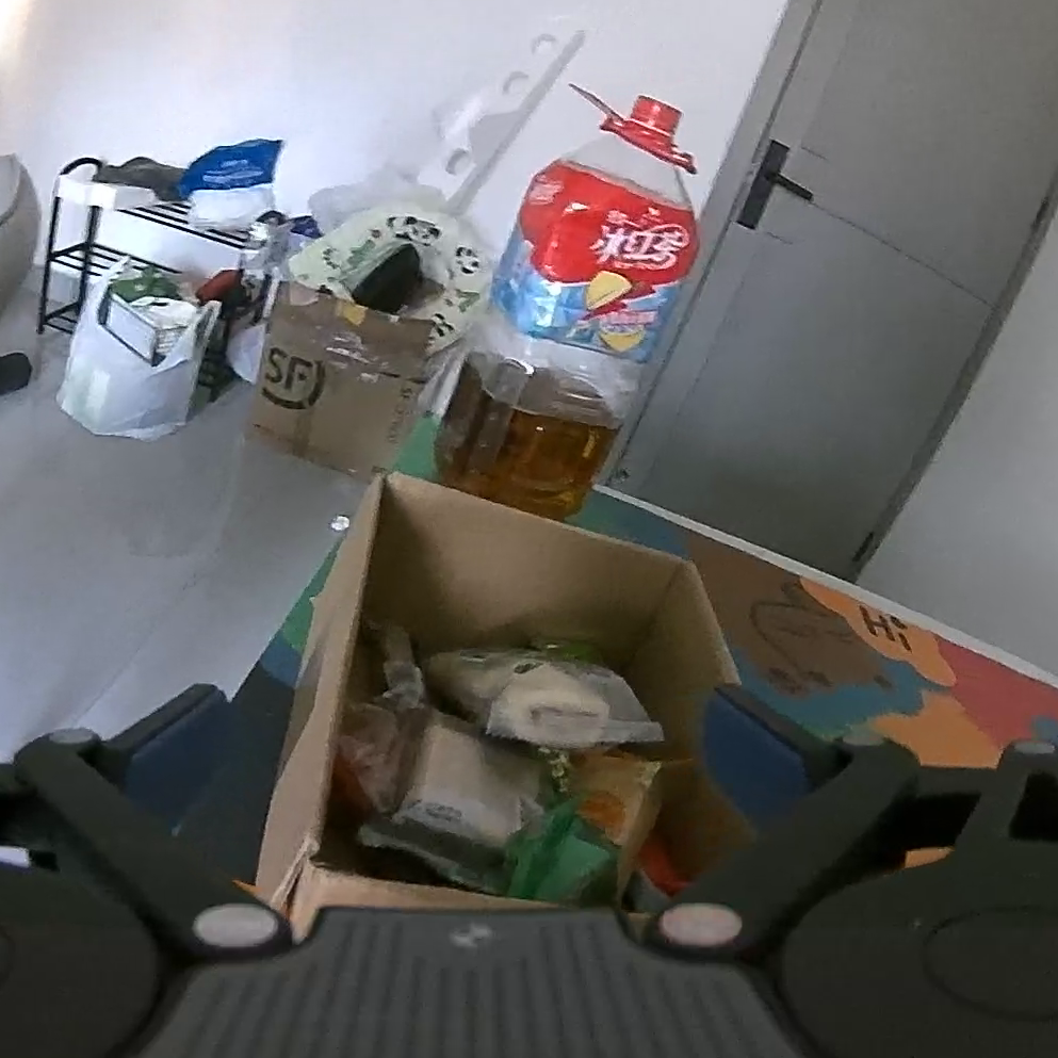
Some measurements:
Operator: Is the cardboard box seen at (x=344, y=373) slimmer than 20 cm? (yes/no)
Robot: No.
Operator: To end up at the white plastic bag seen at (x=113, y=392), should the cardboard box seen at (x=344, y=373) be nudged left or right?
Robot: left
